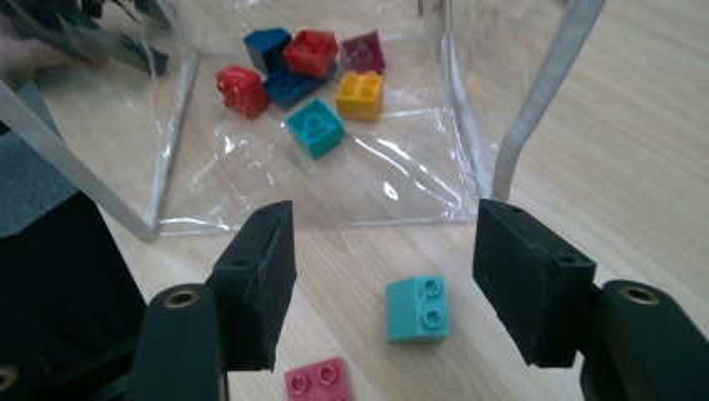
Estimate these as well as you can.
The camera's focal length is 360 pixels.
Now find how far the teal brick located at (x=417, y=308) is from the orange brick located at (x=360, y=94).

Around 16.4cm

What's the z-distance of the teal brick located at (x=417, y=308) from the camera?

Around 18.9cm

Does a 1.9cm opening suffice to grasp the teal brick located at (x=417, y=308) across its width?

No

